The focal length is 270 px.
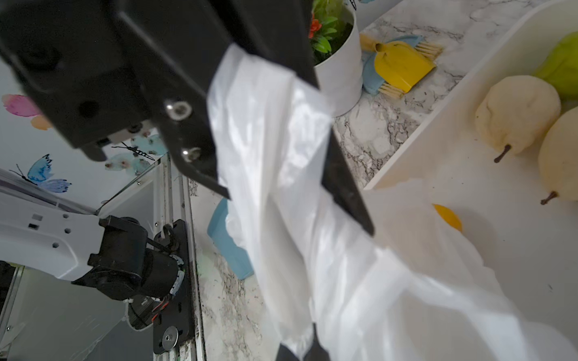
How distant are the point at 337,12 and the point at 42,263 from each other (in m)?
0.448

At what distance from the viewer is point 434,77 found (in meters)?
0.409

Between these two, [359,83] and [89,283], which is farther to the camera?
[359,83]

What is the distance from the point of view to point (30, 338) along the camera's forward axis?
56.2 cm

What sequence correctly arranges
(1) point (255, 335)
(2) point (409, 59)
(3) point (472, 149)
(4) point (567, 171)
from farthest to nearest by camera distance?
1. (2) point (409, 59)
2. (1) point (255, 335)
3. (3) point (472, 149)
4. (4) point (567, 171)

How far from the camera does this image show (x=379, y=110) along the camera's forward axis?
1.407 feet

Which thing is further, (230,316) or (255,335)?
(230,316)

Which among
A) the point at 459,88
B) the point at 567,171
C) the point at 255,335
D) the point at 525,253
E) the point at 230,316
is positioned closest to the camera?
the point at 567,171

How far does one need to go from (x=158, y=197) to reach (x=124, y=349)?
0.874ft

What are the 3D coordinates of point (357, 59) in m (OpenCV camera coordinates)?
(0.099, -0.162, 0.395)

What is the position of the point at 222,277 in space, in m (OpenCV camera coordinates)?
(-0.104, 0.142, 0.421)

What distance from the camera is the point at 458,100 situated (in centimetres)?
30.2

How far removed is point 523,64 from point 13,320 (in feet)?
3.407

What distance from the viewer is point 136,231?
37.8 cm

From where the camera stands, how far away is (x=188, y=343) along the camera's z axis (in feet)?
1.289

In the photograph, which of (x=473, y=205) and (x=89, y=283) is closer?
(x=473, y=205)

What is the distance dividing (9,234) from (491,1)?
687 mm

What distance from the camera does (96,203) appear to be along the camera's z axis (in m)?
0.665

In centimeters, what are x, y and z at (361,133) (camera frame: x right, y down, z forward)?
(11.4, -6.8, 42.4)

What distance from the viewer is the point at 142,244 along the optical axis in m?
0.380

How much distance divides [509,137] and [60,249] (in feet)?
1.584

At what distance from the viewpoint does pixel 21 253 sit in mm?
281

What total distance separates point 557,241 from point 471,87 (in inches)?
6.59
